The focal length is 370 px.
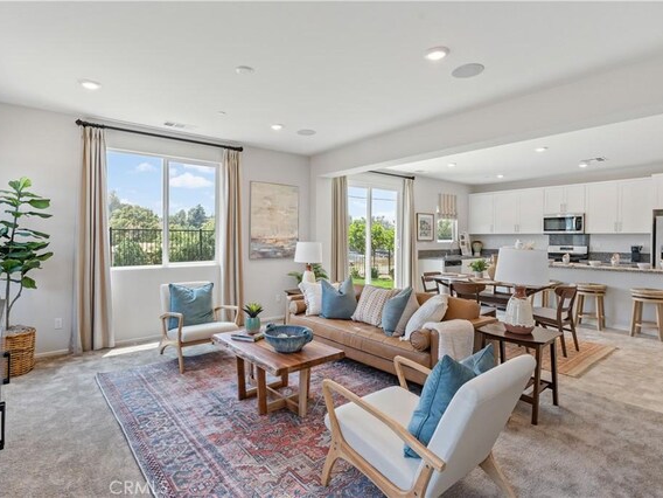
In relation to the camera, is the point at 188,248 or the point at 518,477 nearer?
the point at 518,477

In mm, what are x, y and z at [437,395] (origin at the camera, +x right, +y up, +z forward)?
(481, -668, 1710)

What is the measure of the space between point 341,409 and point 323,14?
240 cm

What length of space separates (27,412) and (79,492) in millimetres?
1352

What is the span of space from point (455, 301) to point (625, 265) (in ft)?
15.3

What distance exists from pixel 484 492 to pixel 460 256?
721 centimetres

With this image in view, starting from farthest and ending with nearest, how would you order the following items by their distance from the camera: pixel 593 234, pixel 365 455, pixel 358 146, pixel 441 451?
pixel 593 234, pixel 358 146, pixel 365 455, pixel 441 451

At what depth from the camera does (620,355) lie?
4501 millimetres

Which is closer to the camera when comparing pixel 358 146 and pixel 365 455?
pixel 365 455

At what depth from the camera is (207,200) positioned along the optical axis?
218 inches

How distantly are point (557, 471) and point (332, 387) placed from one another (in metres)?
1.50

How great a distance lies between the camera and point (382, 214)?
7.72m

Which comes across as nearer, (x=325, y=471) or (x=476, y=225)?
(x=325, y=471)

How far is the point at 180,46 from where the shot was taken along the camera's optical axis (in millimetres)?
2731

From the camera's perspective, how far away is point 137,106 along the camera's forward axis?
4029mm

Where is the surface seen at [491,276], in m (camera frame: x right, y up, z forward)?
(2.60, -0.44, 6.09)

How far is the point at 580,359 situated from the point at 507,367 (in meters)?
3.39

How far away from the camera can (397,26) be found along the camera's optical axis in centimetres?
246

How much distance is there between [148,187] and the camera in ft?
16.5

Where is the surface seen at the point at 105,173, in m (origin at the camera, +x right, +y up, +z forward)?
(-2.74, 0.91, 4.48)

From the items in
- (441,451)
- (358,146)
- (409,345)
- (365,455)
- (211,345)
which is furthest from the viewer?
(358,146)

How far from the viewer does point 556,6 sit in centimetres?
223

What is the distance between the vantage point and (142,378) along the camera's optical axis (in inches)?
142
